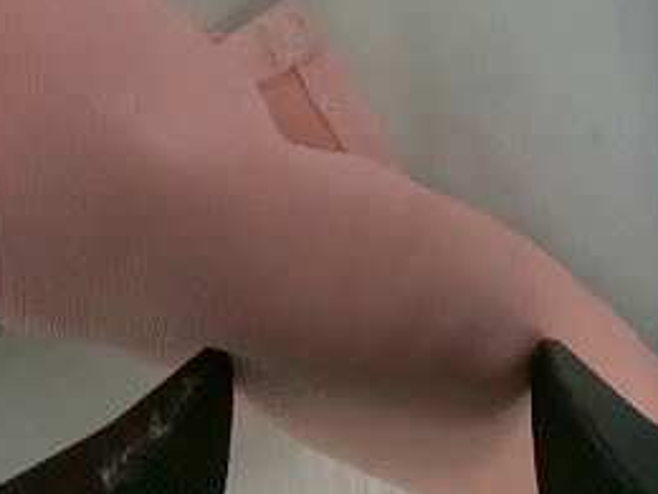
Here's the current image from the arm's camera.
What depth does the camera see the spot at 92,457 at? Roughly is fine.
Maybe 10 cm.
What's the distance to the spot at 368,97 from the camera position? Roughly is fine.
That's 18 cm.
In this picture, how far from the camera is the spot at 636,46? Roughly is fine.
I'd say 20 cm.
